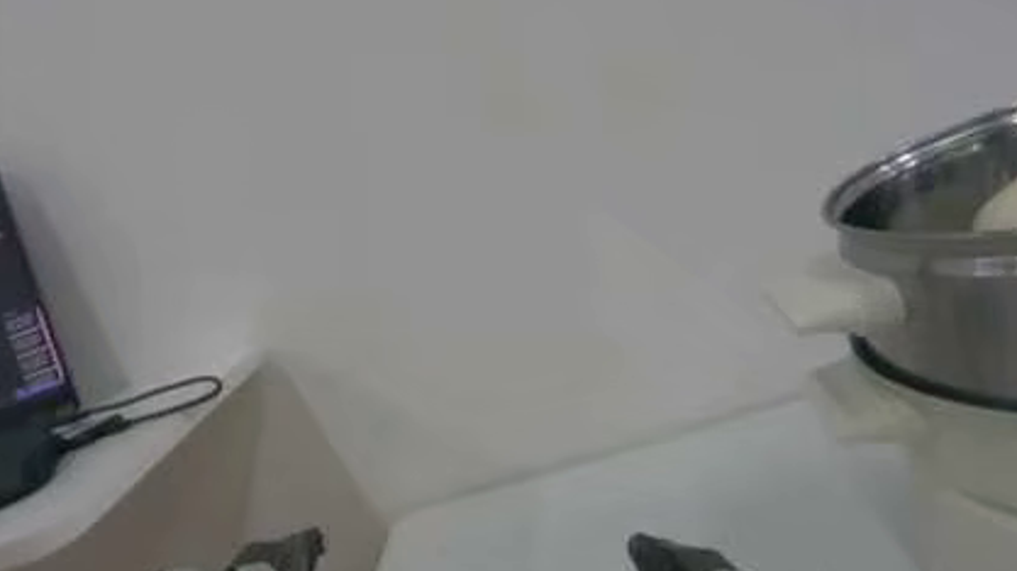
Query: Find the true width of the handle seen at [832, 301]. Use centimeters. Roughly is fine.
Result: About 6 cm across.
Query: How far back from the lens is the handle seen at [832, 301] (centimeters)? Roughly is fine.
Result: About 36 cm.
